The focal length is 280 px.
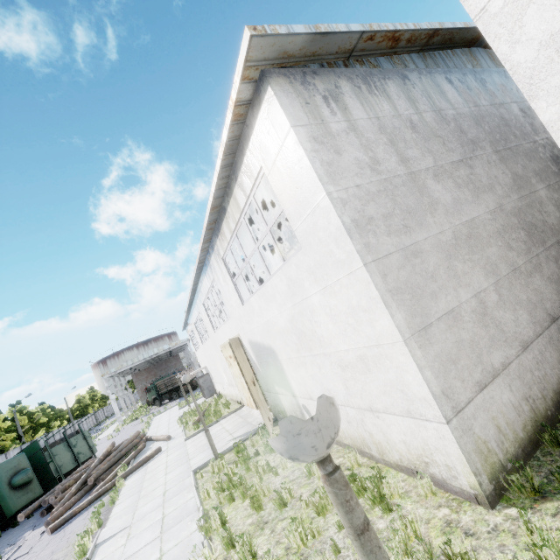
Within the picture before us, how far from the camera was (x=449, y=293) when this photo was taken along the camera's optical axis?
5.03m

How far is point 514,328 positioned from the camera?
5348 millimetres

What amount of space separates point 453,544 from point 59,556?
12.0 metres

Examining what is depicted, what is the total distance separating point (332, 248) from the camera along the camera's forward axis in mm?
5074

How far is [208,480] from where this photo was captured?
9336 millimetres

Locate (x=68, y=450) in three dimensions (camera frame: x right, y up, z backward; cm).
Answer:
(-1588, -1279, -2105)

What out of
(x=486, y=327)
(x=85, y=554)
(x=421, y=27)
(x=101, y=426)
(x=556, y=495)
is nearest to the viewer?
(x=556, y=495)

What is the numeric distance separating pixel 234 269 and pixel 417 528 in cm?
1614

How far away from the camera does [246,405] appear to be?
16906 millimetres

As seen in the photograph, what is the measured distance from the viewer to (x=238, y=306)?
37.6ft

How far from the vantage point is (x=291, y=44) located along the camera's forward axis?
4.99 meters

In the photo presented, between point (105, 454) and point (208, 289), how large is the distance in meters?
12.4

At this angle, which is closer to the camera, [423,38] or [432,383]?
[432,383]

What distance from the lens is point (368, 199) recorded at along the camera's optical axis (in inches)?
199

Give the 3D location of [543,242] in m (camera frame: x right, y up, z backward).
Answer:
(6.27, 0.88, -6.65)

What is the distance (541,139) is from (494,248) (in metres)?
5.40

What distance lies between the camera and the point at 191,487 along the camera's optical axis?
944cm

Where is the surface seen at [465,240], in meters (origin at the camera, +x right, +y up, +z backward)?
(3.74, 0.80, -5.65)

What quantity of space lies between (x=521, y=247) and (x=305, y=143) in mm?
5384

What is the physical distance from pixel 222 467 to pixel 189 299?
1222 cm

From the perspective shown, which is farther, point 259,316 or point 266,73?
point 259,316

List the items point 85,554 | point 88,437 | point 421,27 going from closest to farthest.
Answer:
point 421,27, point 85,554, point 88,437
